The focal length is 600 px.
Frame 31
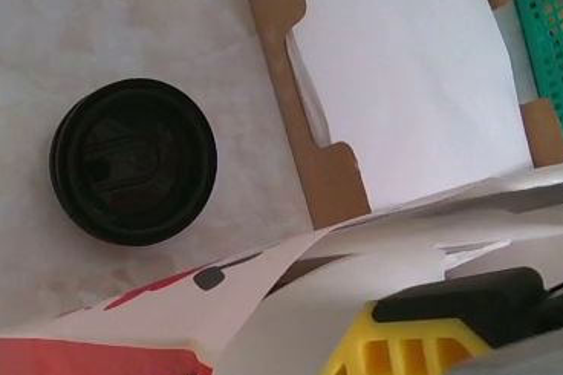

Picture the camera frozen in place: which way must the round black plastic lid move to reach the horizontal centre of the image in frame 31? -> right
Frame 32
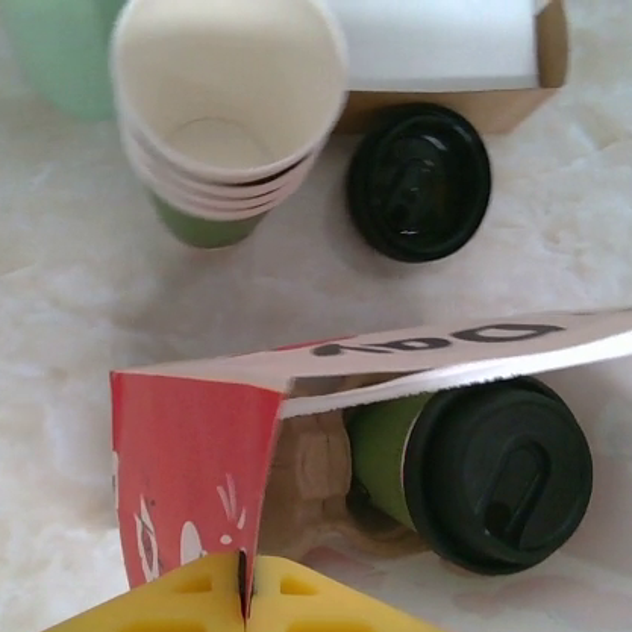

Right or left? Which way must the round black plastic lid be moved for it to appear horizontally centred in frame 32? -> left
